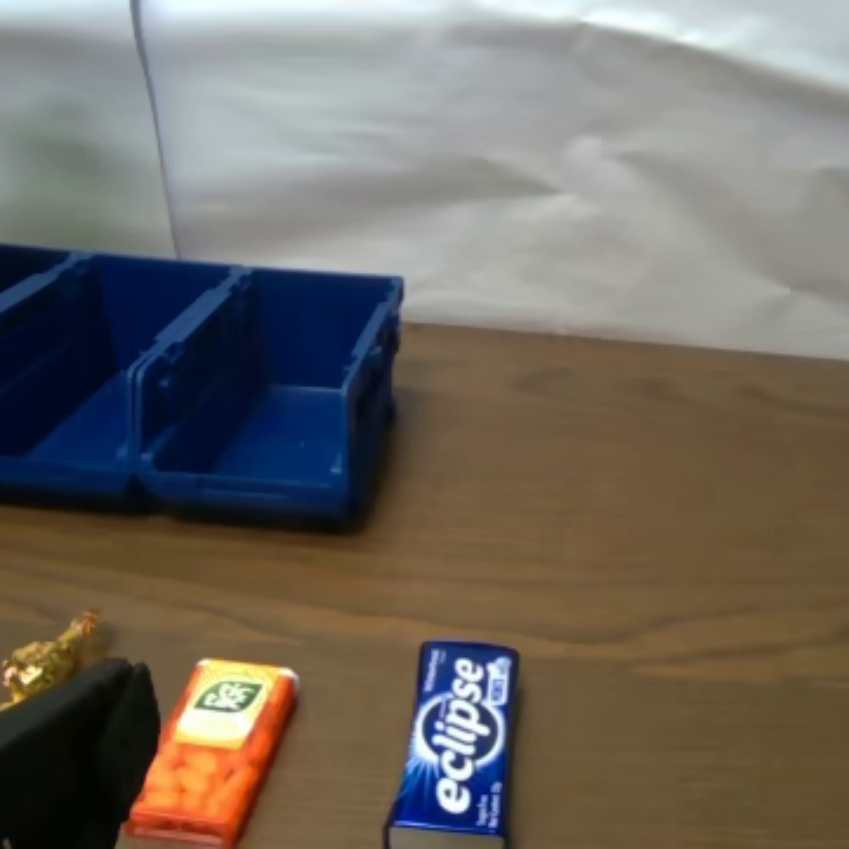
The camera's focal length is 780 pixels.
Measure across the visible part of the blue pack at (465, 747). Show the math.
Real size ≈ 3.3 cm
Edge pixels: (412, 744), (508, 750)
Size in the image = √((508 - 412)² + (750 - 744)²) = 96 px
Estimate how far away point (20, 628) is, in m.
0.317
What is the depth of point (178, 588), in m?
0.344
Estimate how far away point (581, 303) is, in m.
0.595
